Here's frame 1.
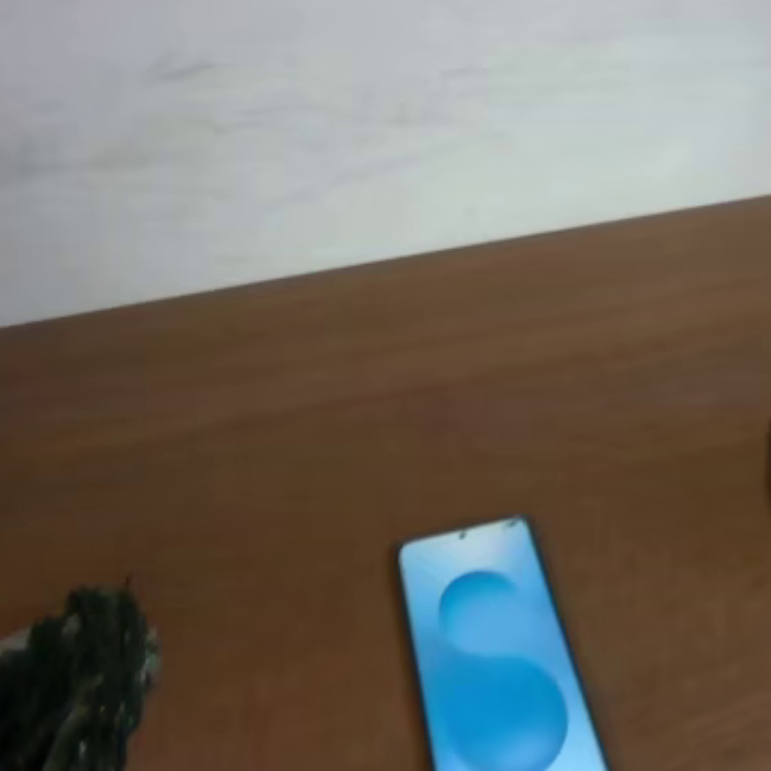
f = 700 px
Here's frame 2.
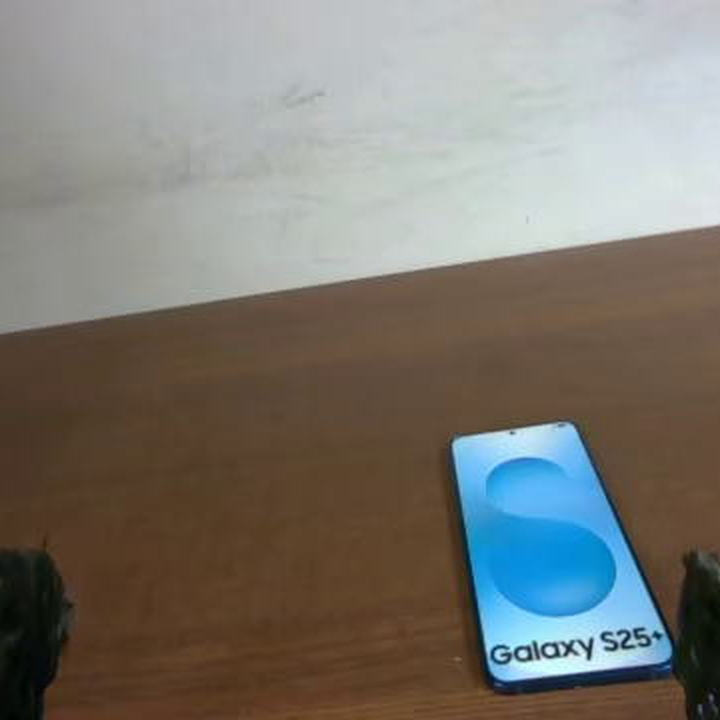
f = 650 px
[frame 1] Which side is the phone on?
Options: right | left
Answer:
right
